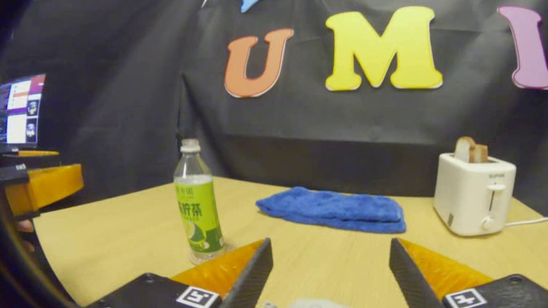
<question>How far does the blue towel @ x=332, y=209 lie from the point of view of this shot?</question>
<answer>roughly 522 mm</answer>
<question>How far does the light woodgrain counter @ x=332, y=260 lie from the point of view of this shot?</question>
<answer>roughly 346 mm</answer>
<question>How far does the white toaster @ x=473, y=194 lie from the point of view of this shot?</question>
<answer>roughly 297 mm</answer>
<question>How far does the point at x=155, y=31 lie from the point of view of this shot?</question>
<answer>roughly 877 mm</answer>
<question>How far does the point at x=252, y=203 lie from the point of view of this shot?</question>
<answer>roughly 652 mm</answer>
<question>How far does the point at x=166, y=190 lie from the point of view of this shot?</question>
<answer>roughly 751 mm</answer>
